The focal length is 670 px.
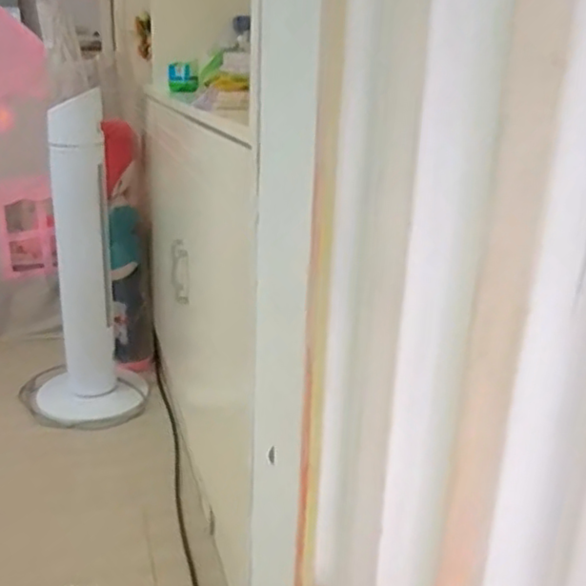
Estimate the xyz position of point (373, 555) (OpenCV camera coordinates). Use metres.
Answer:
(0.031, 0.103, 0.267)

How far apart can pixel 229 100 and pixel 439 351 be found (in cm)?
84.5

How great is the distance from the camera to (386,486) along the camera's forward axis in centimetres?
25.4

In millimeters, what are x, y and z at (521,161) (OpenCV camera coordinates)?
(64, -37, 196)

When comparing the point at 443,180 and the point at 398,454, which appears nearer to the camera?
the point at 443,180

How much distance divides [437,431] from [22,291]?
1998 millimetres

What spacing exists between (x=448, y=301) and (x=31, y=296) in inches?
78.98

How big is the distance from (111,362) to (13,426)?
30.9 centimetres

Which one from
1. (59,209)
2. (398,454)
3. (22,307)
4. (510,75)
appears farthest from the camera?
(22,307)

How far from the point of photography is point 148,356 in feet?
6.355

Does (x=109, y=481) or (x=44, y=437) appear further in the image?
(x=44, y=437)

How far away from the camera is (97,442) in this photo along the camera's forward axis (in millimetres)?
1633

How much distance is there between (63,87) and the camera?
1.630 m

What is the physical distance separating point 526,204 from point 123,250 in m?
1.667

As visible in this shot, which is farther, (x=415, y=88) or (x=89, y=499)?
(x=89, y=499)

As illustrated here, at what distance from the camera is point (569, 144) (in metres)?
0.190

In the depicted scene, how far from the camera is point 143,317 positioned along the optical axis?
193.5 centimetres

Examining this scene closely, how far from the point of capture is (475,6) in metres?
0.193

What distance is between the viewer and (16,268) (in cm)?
203.3

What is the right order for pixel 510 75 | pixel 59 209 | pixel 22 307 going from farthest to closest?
1. pixel 22 307
2. pixel 59 209
3. pixel 510 75

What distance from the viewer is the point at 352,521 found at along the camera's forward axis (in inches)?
11.01

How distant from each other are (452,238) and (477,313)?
0.080ft

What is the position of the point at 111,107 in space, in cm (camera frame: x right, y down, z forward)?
(-65.6, -66.8, 233.5)
